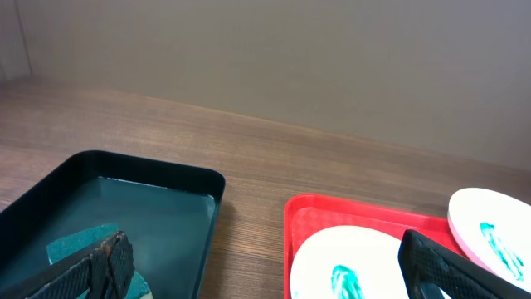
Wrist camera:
The arm's lateral step to align the jaws with the green sponge @ (x=69, y=244) is 166mm left.
Along the tool axis, the green sponge @ (x=69, y=244) sits beyond the tool tip by 95mm.
